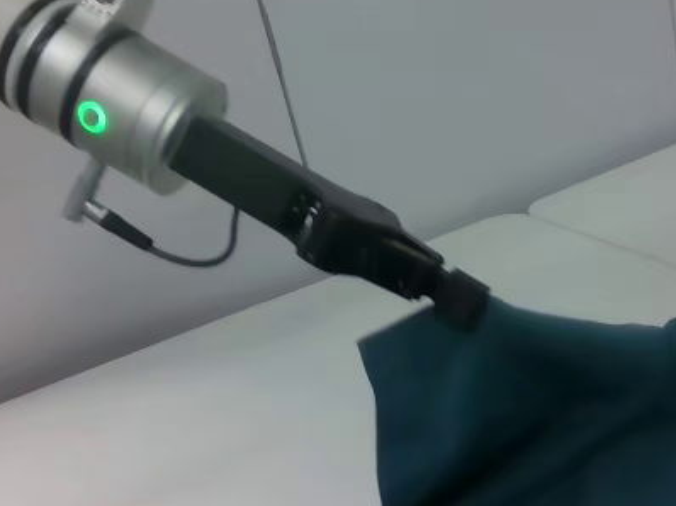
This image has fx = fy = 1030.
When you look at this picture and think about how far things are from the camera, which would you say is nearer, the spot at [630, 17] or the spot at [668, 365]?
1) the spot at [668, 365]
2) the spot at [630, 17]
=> 1)
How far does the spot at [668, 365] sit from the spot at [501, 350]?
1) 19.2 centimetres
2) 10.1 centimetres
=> 2)
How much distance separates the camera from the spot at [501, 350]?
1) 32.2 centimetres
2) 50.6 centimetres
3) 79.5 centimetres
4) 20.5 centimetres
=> 2)
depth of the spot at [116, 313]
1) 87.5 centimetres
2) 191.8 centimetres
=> 1)
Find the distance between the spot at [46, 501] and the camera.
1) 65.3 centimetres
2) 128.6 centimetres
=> 1)
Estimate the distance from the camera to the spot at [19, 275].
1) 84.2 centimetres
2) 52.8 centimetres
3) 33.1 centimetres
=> 1)
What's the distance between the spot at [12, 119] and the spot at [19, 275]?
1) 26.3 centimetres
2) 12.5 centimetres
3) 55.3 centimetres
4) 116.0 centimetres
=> 2)
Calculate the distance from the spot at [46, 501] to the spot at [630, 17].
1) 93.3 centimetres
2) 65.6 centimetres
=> 2)
